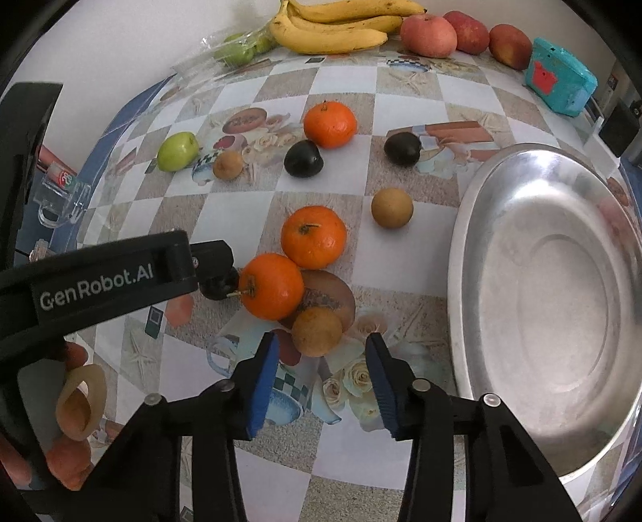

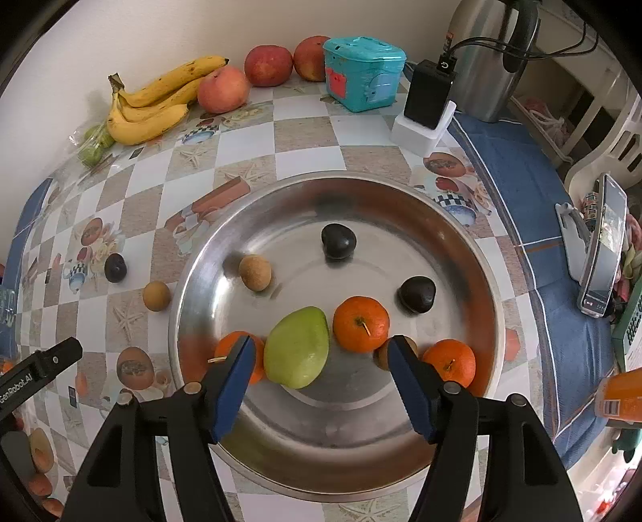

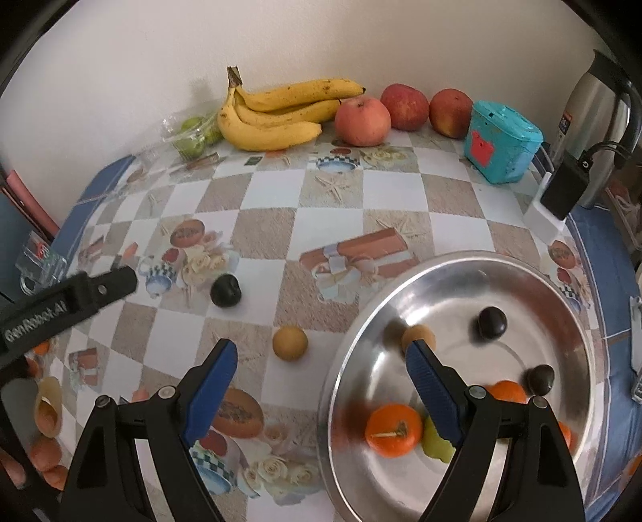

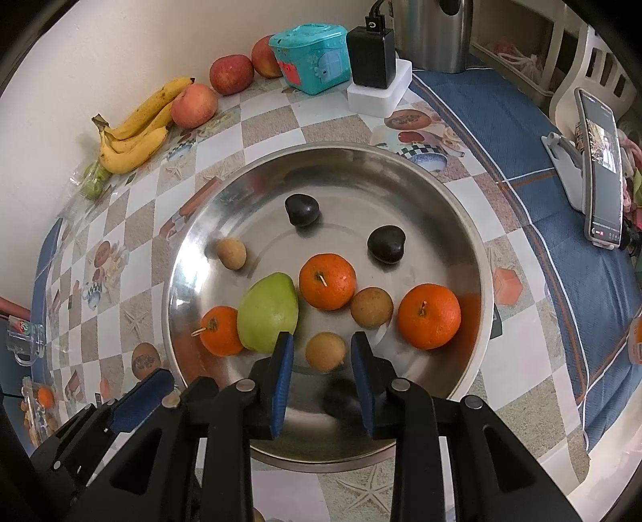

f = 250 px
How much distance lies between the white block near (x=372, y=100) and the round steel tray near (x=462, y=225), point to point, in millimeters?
168
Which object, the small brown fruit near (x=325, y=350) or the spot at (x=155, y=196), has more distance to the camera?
spot at (x=155, y=196)
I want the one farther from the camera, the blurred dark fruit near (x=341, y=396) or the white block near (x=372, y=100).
white block
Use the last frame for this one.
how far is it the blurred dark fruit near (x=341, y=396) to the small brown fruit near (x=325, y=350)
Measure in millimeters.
51
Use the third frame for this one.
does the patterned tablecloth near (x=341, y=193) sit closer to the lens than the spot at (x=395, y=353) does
Nope.
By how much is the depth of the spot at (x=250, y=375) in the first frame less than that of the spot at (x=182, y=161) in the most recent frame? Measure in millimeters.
180
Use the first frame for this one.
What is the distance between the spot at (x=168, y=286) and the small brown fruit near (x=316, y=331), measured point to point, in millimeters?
77
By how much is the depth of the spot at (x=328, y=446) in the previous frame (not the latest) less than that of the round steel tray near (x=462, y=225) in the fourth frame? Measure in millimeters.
20
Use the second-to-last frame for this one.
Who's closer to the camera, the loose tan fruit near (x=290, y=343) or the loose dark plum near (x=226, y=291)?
loose tan fruit
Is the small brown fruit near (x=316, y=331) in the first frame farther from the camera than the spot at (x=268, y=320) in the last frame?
Nope.
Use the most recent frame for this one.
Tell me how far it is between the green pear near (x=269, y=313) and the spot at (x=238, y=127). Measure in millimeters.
249
